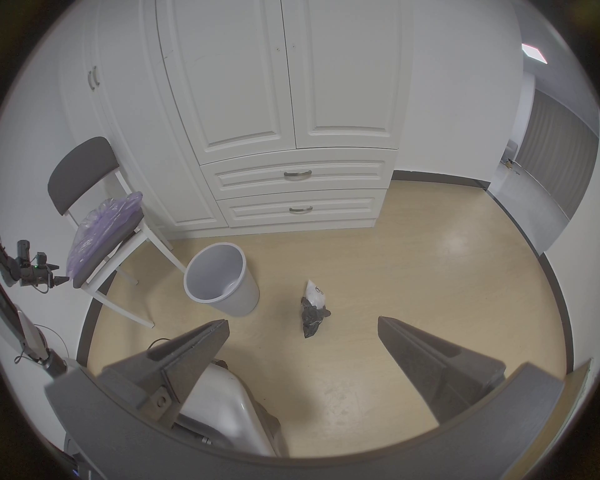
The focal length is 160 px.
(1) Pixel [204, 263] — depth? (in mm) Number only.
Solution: 556
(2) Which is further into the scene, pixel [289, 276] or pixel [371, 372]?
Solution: pixel [289, 276]
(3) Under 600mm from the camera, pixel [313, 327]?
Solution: yes
